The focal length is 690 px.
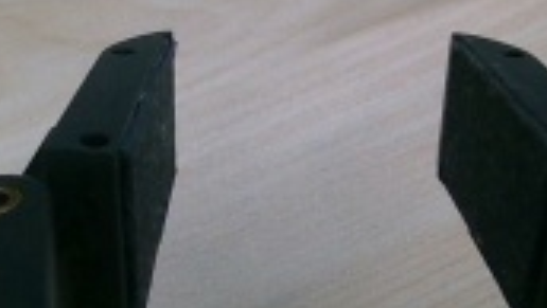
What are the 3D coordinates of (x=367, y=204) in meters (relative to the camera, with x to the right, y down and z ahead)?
(0.020, 0.011, 0.153)

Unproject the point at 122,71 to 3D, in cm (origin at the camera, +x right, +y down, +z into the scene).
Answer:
(-2.1, -1.1, 9.4)

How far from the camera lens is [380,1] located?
0.602 feet

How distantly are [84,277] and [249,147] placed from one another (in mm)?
78

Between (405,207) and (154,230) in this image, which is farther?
(405,207)

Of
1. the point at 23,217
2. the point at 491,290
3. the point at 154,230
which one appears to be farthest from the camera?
the point at 491,290

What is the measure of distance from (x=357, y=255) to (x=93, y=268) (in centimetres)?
7.6

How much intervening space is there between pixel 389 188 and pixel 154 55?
0.244ft

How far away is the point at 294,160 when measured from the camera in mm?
156

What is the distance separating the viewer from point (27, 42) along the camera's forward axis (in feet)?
0.536

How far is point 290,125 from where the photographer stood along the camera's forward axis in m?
0.161

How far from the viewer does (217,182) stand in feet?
0.496

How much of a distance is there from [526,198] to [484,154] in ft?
0.044

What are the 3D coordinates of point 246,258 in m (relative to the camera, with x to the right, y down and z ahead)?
(-0.006, 0.021, 0.144)

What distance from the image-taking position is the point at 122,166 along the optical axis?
3.06 inches

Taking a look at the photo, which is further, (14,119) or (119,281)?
(14,119)

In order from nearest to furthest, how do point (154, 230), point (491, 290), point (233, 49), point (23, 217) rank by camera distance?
point (23, 217) < point (154, 230) < point (491, 290) < point (233, 49)

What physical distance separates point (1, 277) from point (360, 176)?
4.09 inches

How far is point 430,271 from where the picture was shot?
14.7cm

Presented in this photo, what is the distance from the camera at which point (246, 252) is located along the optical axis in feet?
0.473

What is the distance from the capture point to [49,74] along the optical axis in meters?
0.160

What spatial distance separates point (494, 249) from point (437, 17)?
0.102 metres
